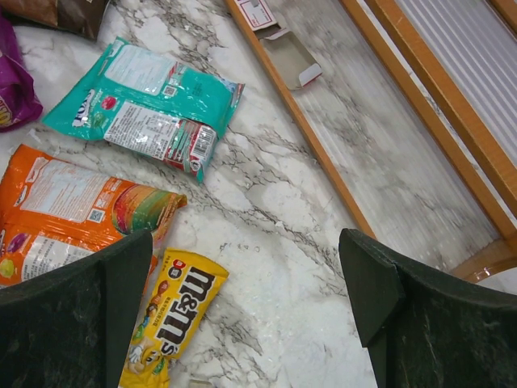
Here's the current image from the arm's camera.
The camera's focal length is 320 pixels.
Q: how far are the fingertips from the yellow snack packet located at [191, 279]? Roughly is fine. ~7 in
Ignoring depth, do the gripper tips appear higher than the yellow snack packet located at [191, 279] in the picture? yes
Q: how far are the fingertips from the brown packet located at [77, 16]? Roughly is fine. ~14 in
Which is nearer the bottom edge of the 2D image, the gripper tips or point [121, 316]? point [121, 316]
